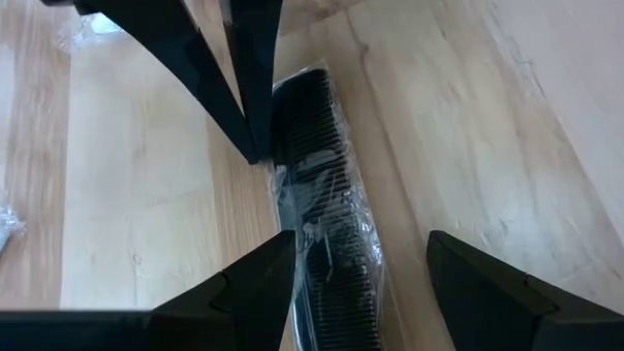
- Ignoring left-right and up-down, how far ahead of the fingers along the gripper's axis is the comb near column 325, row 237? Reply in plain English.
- It's 0.4 in.
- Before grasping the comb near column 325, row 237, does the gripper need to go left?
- Yep.
